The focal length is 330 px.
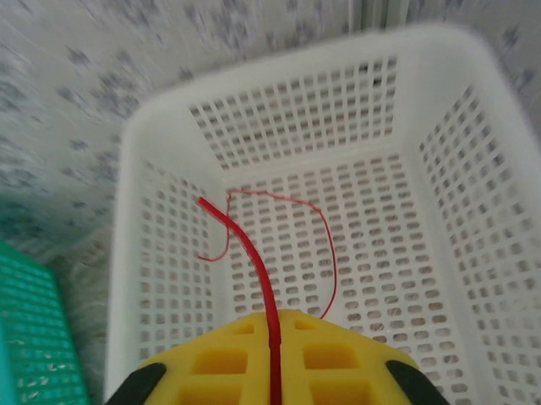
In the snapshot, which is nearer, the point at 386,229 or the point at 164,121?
the point at 164,121

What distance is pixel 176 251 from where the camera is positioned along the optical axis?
0.257 m

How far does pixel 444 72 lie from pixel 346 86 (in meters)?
0.069

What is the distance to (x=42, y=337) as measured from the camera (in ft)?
0.862

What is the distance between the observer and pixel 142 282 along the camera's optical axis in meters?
0.221

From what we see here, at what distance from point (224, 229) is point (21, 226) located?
8.39 inches

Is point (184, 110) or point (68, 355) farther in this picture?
point (68, 355)

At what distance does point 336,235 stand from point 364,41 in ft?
0.510

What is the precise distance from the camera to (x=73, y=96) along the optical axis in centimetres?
25.9

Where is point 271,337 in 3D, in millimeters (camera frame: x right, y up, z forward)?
(0, -32, 77)

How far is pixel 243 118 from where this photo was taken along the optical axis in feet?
0.902

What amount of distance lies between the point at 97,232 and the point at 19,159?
10.9cm

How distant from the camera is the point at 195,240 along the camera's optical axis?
280 millimetres

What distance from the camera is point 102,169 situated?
0.333m

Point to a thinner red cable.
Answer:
[332,248]

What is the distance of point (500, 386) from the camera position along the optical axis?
0.220 meters

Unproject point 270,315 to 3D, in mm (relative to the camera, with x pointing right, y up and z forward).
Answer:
(0, -29, 84)

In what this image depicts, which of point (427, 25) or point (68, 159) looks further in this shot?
point (68, 159)
